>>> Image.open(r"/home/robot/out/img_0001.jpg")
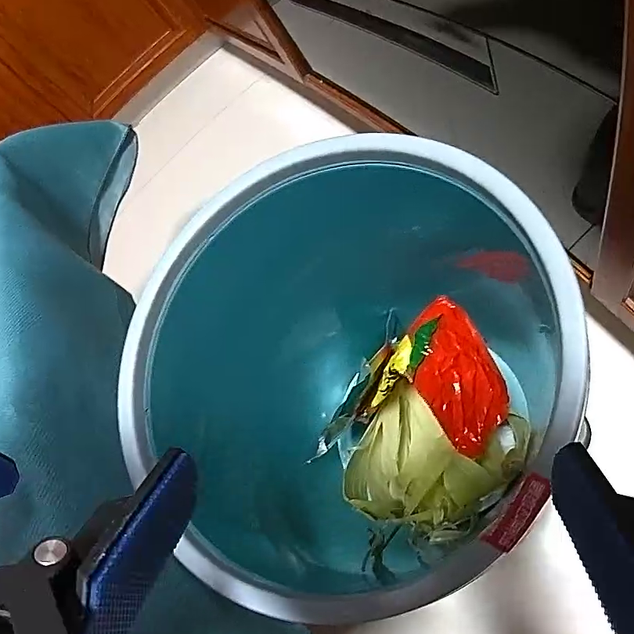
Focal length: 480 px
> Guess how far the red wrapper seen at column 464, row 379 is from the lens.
31.1 cm.
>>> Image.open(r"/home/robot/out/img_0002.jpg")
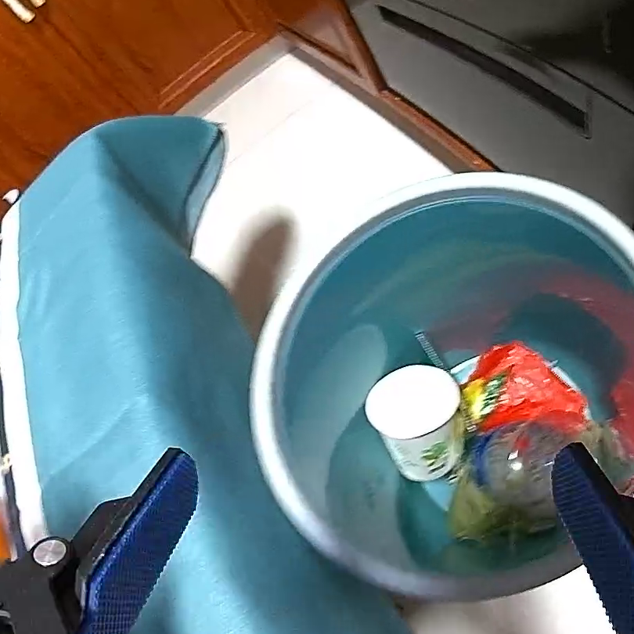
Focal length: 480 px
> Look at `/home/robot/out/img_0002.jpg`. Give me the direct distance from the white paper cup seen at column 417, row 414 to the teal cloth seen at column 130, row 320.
21.4 cm.
